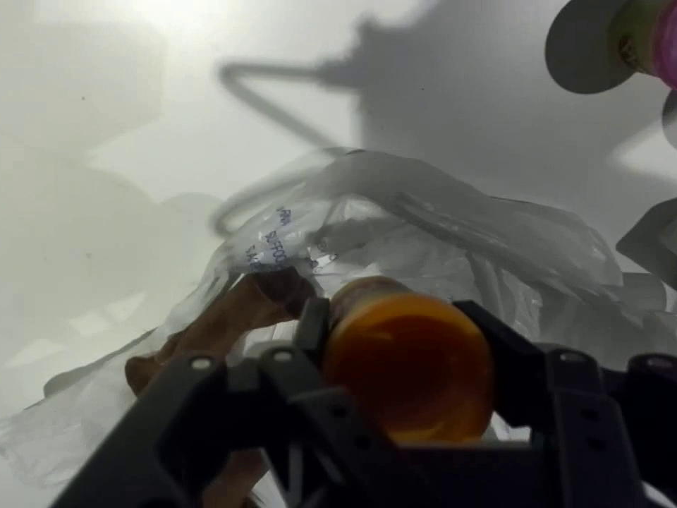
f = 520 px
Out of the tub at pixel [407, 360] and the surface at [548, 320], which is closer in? Out of the tub at pixel [407, 360] and the surface at [548, 320], closest to the camera is the tub at pixel [407, 360].
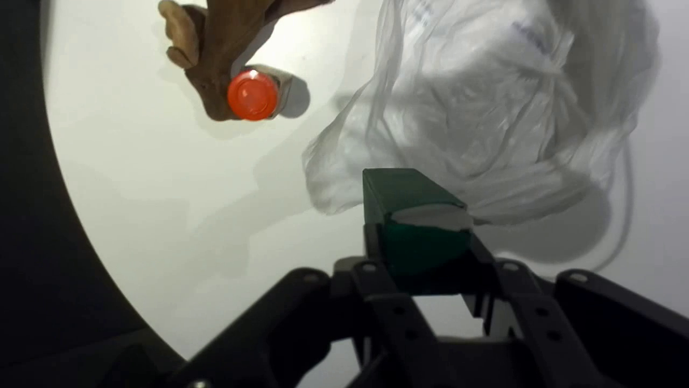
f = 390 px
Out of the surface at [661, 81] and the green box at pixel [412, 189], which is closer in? Out of the surface at [661, 81] and the green box at pixel [412, 189], closest to the camera is the green box at pixel [412, 189].
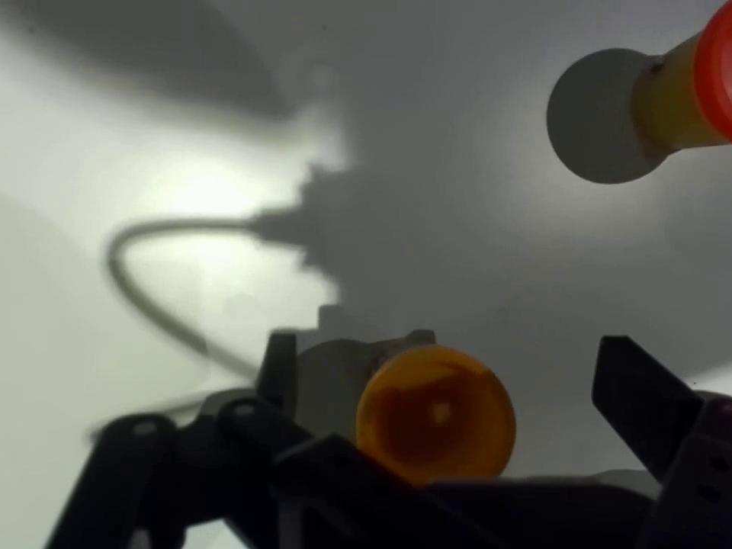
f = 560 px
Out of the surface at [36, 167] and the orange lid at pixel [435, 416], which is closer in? Out of the surface at [36, 167] and the orange lid at pixel [435, 416], closest to the camera is the orange lid at pixel [435, 416].
